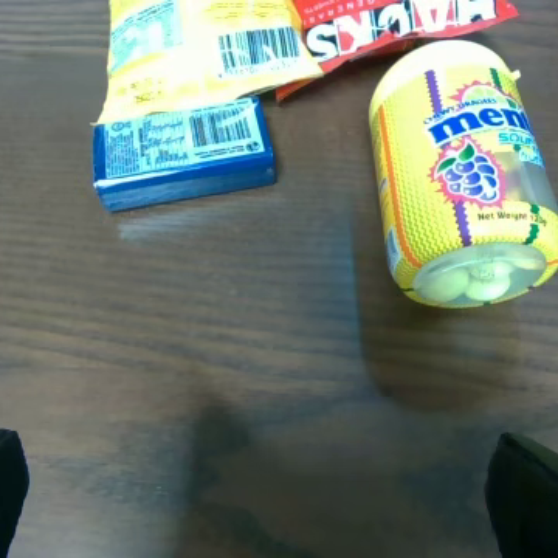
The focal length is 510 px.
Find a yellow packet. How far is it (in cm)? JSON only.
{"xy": [202, 51], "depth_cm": 23.5}
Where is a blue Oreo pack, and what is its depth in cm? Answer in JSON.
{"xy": [183, 154], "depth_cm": 21.4}
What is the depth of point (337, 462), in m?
0.172
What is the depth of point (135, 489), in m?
0.172
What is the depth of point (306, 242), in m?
0.215
